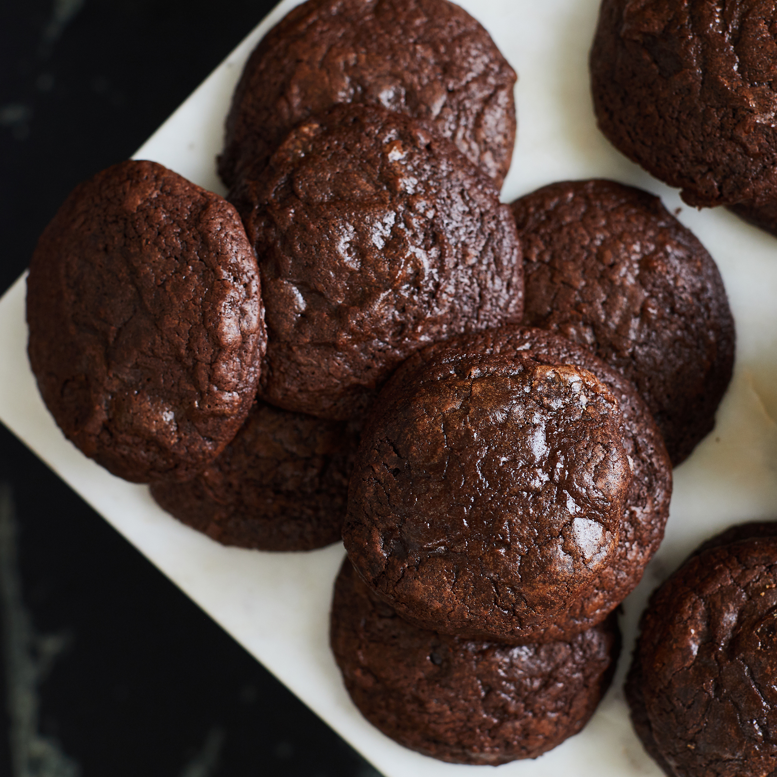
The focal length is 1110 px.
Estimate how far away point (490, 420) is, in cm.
24.1
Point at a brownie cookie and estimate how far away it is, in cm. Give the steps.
Position in the image: (146, 322)
Edge pixels: (132, 162), (158, 476)
Span in pixels = sqrt((158 - 132)**2 + (476 - 162)**2) = 315 px
True span ~ 7.2 cm
Depth = focal length * true span / span in pixels = 1110 * 7.2 / 315 = 25.4 cm
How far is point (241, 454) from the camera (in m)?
0.276
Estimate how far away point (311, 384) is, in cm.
25.7
